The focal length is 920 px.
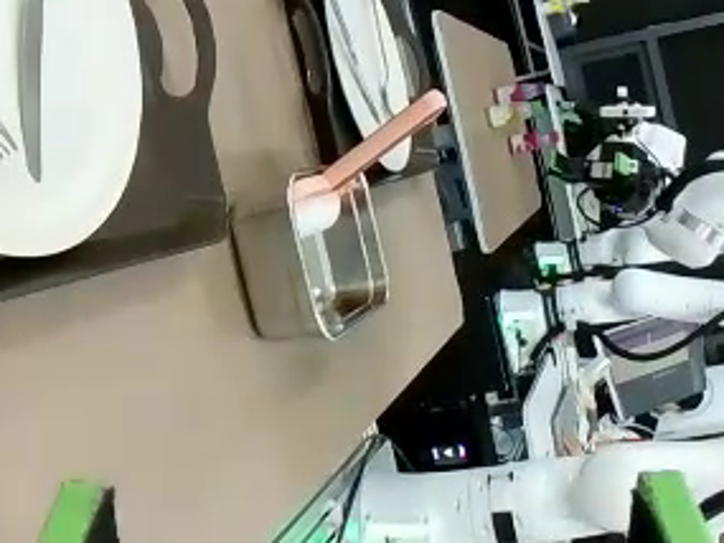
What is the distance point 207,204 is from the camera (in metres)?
0.60

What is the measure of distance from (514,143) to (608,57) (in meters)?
2.47

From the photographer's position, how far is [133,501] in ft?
1.61

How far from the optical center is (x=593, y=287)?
7.205 feet

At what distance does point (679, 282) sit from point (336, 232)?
151.5 cm

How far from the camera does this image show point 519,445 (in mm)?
2259

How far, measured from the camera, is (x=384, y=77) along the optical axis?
1.08m

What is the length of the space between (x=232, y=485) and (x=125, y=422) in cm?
12.5

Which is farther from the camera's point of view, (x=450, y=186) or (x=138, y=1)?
(x=450, y=186)

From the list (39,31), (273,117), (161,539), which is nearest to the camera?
(39,31)

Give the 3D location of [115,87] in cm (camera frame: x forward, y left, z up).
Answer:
(51.0, 14.1, 10.5)

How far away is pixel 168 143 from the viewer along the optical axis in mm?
589

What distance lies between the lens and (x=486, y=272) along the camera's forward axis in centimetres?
218.1

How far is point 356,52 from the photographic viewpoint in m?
1.00

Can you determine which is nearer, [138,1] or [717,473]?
[138,1]

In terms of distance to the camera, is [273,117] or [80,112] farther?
[273,117]

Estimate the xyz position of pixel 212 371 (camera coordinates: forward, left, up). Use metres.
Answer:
(0.603, 0.099, -0.066)

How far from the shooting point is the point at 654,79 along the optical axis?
4.80 m

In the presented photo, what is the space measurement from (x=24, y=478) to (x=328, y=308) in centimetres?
41.6

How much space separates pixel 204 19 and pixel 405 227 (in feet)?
1.72

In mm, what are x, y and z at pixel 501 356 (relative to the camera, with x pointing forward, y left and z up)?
(2124, -324, -198)

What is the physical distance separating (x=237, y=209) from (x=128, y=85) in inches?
6.27

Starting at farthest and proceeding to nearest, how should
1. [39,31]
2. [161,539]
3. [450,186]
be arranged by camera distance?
1. [450,186]
2. [161,539]
3. [39,31]
